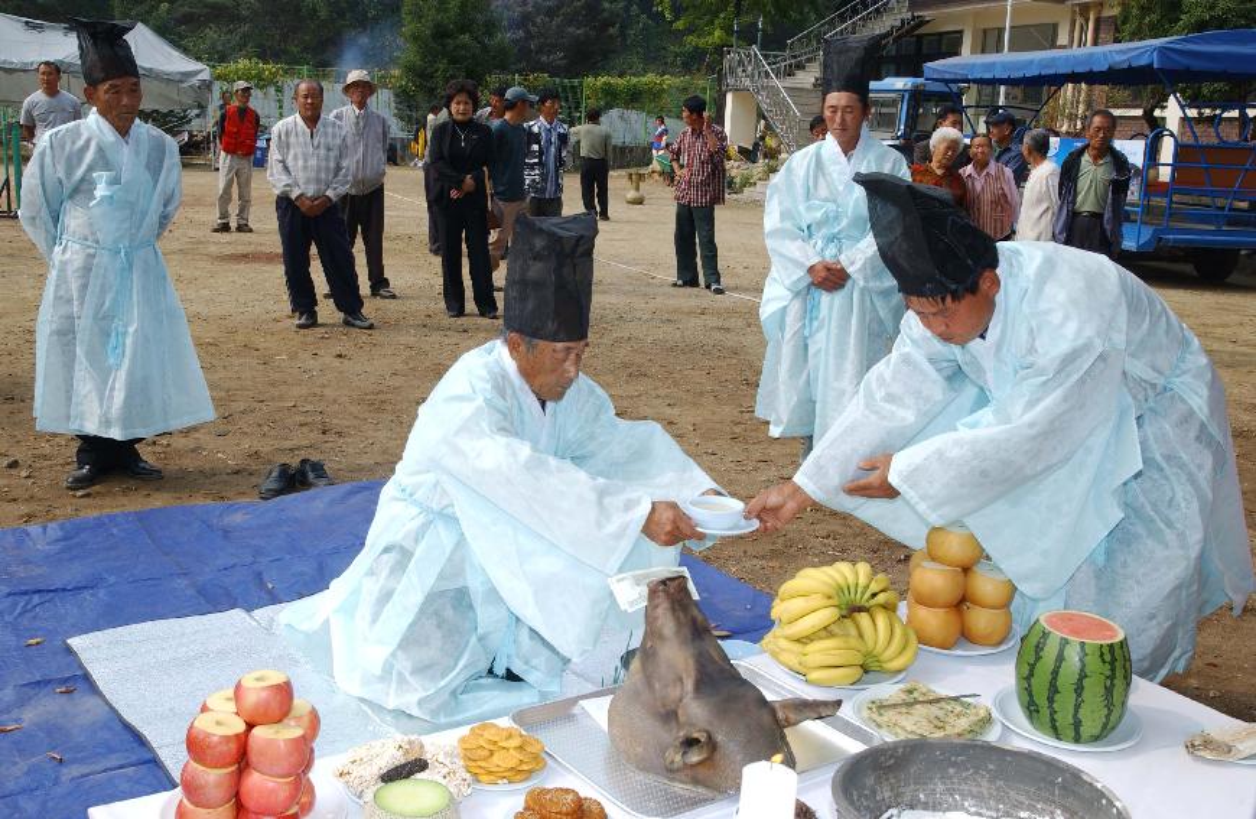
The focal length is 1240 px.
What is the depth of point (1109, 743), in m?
2.502
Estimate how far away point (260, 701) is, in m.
2.070
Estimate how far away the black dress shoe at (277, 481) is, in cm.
618.0
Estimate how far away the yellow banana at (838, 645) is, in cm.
273.4
